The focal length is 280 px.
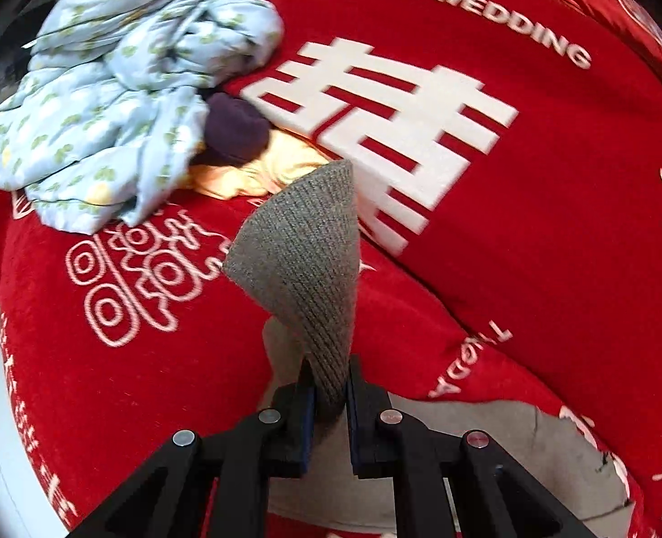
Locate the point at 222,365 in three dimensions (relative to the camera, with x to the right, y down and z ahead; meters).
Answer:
(-0.087, 0.075, 0.199)

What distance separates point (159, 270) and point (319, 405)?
224 millimetres

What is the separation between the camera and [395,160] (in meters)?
0.322

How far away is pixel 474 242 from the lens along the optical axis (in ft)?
0.980

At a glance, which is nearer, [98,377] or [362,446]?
[362,446]

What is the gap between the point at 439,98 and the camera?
30.3 cm

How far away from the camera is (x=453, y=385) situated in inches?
11.08

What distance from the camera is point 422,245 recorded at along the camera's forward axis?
33.5cm

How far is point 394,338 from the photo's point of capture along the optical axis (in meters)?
0.281

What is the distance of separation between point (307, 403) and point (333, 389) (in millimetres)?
18

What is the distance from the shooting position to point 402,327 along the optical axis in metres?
0.300

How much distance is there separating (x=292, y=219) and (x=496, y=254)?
0.947 feet

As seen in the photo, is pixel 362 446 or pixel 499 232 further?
pixel 499 232

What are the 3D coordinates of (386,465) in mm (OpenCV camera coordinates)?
(16, 54, 62)

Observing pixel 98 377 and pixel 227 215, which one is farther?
pixel 227 215

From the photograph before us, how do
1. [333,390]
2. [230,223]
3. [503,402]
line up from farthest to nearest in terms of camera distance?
1. [230,223]
2. [503,402]
3. [333,390]

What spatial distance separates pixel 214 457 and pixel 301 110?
1.343 ft

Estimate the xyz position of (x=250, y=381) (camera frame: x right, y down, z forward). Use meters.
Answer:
(-0.064, 0.087, 0.199)

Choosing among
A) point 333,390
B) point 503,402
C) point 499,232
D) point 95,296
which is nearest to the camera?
point 333,390

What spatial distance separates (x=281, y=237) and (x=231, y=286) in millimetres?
185

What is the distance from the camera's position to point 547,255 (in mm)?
258

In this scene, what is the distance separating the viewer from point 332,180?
0.095 metres

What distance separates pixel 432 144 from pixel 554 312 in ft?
0.868
